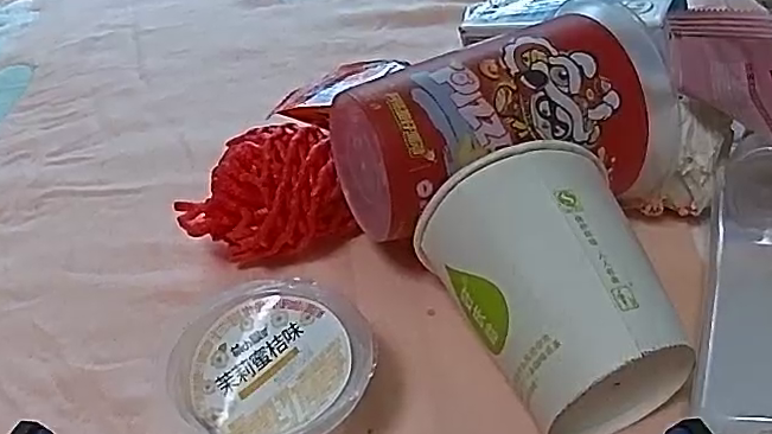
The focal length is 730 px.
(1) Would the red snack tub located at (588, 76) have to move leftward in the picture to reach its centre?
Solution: Yes
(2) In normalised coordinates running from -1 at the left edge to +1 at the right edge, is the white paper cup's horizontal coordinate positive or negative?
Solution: Positive
